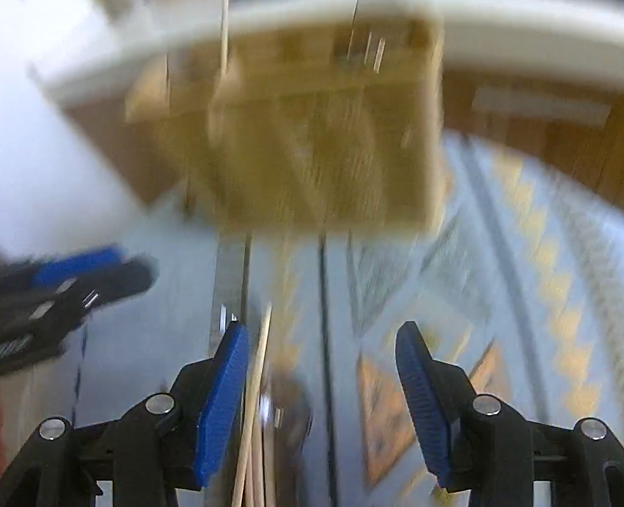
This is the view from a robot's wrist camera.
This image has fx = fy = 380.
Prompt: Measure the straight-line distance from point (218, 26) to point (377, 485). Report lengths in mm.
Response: About 412 mm, straight-line.

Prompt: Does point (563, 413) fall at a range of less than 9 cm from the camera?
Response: no

